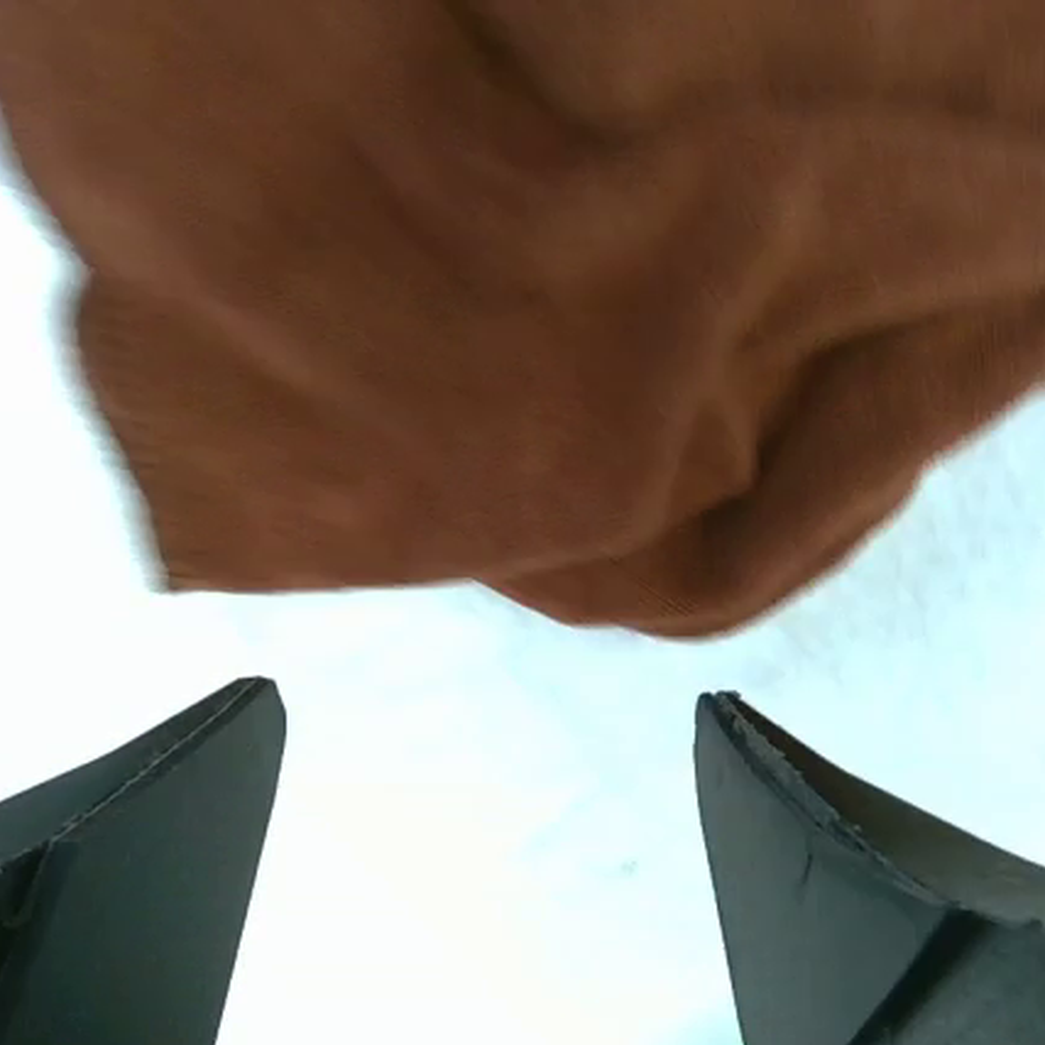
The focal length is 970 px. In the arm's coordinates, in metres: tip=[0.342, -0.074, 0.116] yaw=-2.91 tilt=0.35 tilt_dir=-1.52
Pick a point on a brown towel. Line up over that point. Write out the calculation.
Brown towel: pixel (595, 307)
Where the gripper would land: (476, 479)
Gap right in the image ~ 0.027 m
Gap up in the image ~ 0.040 m
Image right, in the arm's axes = (cos(yaw), sin(yaw)) = (cos(-2.91), sin(-2.91)) = (-0.973, -0.230)
Image up, in the arm's axes = (-sin(yaw), cos(yaw)) = (0.230, -0.973)
Move = gap right * image right + gap up * image up = 0.027 * (-0.973, -0.230) + 0.040 * (0.230, -0.973) = (-0.017, -0.045) m
Goal = tip + move = (0.342, -0.074) + (-0.017, -0.045) = (0.325, -0.119) m
Distance to move = sqrt((-0.017)**2 + (-0.045)**2) = 0.048 m
Lined up to begin with (within 0.02 m)? 0.048 >= 0.02, so no
